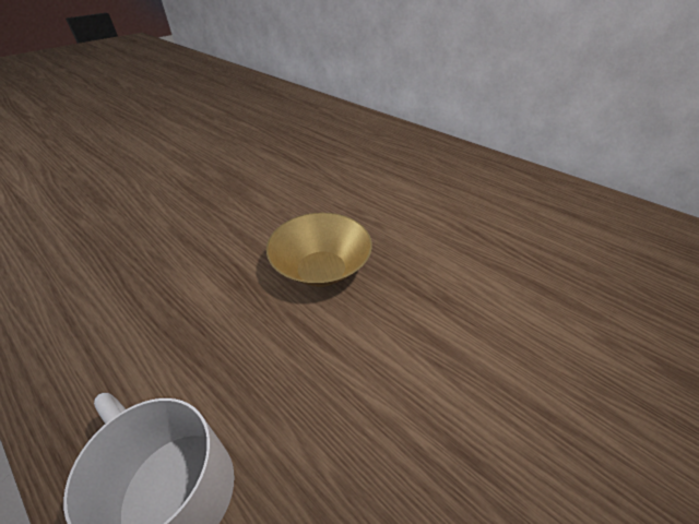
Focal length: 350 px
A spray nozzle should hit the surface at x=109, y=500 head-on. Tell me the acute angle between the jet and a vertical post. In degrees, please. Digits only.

89

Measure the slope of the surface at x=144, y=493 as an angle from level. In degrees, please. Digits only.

0

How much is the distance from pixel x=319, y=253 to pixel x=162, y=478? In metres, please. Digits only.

0.244

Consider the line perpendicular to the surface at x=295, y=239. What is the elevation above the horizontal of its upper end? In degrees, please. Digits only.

37

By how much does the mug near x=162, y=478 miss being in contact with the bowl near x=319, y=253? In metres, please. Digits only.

0.135

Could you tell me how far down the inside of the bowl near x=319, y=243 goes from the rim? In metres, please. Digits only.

0.035

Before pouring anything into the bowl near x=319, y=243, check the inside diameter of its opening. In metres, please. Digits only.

0.104

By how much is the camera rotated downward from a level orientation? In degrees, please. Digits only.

44

